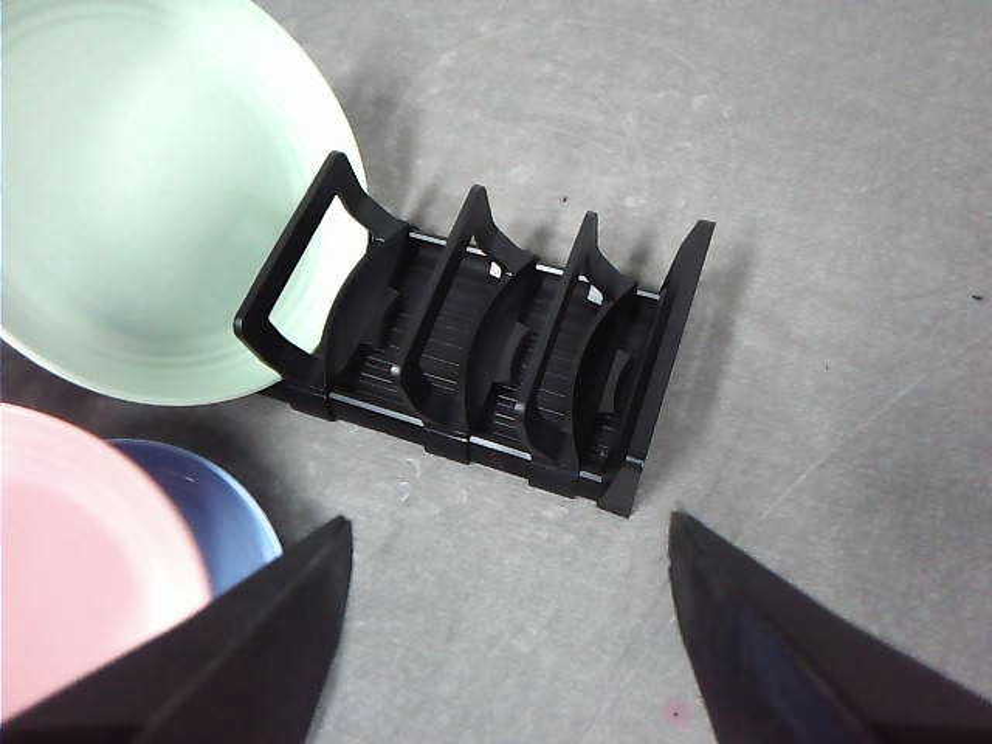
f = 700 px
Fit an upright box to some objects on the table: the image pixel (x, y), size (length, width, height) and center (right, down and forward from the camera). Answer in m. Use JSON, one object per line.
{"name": "black dish rack", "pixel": [467, 347], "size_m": [0.185, 0.114, 0.078], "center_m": [-0.009, -0.019, 0.338]}

